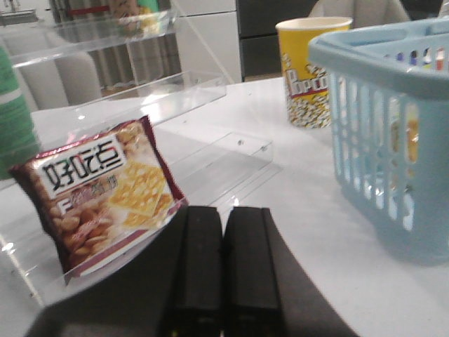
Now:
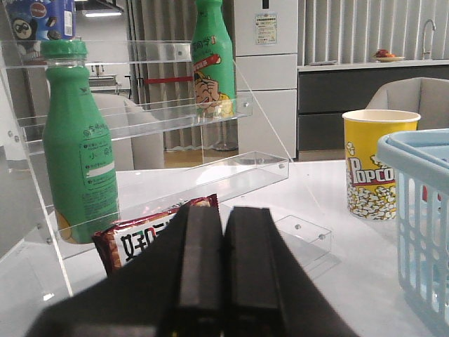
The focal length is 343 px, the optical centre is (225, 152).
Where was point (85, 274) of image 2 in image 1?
[21, 217]
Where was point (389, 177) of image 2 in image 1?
[325, 85]
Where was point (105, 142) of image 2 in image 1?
[3, 65]
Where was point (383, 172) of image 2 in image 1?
[319, 80]
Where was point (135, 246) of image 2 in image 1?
[61, 175]
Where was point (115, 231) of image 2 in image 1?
[34, 162]
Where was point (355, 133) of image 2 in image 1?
[289, 43]
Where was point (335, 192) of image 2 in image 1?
[276, 107]
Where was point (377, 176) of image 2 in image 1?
[313, 85]
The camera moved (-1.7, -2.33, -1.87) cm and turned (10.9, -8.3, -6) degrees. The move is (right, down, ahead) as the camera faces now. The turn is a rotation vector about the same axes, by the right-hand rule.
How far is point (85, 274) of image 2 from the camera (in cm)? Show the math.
Match in image 1: (21, 217)
Lens distortion: small
Corrected for the turn = (21, 217) rotated by (-10.9, 8.3, 6) degrees = (67, 261)
Disparity in x = 67 - 85 = -18 px
Pixels from centre = 67 - 225 = -158 px
Depth = (focal length * move right - pixels from centre * move ahead) / disparity = (343 * (-1.7) - (-158) * (-1.87)) / (-18) = (-583.1 - 295.46) / (-18) = -878.56 / (-18) = 48.8 cm
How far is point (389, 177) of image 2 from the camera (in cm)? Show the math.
Match in image 1: (325, 85)
Lens distortion: small
Corrected for the turn = (325, 85) rotated by (-10.9, 8.3, 6) degrees = (383, 163)
Disparity in y = 163 - 177 = -14 px
Pixels from centre = 163 - 152 = 11 px
Depth = (focal length * move down - pixels from centre * move ahead) / disparity = (343 * (-2.33) - 11 * (-1.87)) / (-14) = (-799.19 - (-20.57)) / (-14) = -778.62 / (-14) = 55.6 cm
